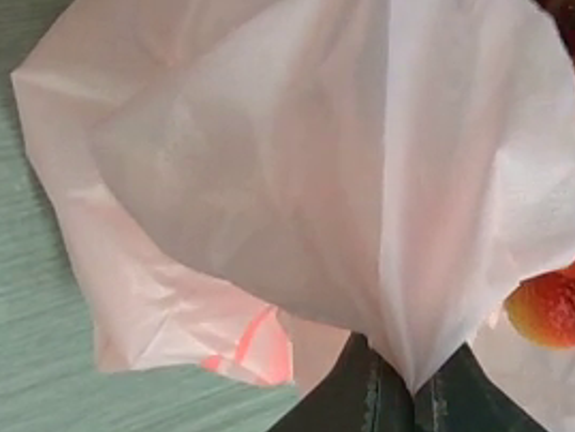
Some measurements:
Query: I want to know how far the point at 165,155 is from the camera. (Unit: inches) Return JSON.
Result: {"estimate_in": 6.4}
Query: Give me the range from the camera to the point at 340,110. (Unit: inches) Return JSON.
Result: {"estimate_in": 5.2}
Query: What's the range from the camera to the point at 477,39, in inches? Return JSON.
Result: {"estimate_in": 5.2}
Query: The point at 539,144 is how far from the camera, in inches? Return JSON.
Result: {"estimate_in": 5.0}
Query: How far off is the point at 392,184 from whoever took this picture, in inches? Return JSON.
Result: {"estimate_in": 4.8}
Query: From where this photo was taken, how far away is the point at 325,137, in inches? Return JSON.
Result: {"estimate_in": 5.3}
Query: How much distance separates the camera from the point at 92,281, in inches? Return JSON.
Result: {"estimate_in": 10.8}
